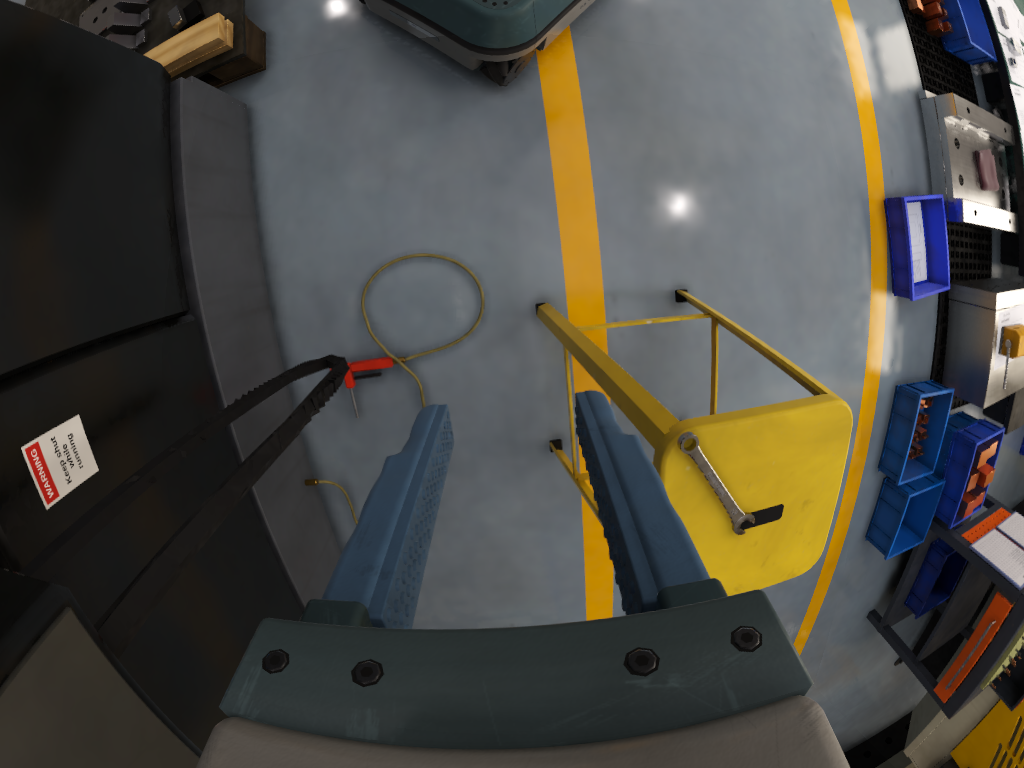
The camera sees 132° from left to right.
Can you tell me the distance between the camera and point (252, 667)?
49mm

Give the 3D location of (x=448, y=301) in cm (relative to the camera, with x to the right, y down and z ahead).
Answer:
(-14.7, -19.1, 101.1)

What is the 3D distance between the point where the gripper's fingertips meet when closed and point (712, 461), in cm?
34.8

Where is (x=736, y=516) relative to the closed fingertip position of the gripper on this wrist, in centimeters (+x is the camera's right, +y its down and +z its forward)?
(25.8, 14.0, 28.6)

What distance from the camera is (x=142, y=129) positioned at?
480 mm

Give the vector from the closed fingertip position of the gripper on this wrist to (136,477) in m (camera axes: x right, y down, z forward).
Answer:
(-0.386, 0.083, 0.169)

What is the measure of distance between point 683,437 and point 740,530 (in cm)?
16.3

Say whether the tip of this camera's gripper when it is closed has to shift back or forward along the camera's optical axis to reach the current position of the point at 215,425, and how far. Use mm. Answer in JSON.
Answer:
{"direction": "forward", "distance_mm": 325}

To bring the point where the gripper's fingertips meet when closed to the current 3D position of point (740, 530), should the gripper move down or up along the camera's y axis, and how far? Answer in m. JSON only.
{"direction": "down", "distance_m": 0.160}

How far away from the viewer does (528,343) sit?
1.05 m

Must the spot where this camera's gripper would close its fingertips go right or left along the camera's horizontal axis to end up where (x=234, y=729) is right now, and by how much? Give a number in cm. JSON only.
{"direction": "left", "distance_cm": 3.7}

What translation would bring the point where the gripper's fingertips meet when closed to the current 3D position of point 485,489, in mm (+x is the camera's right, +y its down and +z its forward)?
(-71, 268, 994)

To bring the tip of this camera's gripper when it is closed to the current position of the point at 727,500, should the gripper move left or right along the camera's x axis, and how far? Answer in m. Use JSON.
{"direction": "right", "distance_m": 0.239}

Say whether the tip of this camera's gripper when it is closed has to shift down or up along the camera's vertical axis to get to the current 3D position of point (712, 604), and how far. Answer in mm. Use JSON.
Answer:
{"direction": "down", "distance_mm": 19}

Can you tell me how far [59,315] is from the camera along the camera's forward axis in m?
0.35

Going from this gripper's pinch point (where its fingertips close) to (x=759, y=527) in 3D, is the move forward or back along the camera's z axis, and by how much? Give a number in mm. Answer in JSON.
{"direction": "forward", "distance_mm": 301}

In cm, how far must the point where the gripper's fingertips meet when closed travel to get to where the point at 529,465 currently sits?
100.1

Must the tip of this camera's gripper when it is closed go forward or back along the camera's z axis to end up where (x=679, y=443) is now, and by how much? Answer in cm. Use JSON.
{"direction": "forward", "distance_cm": 25.1}
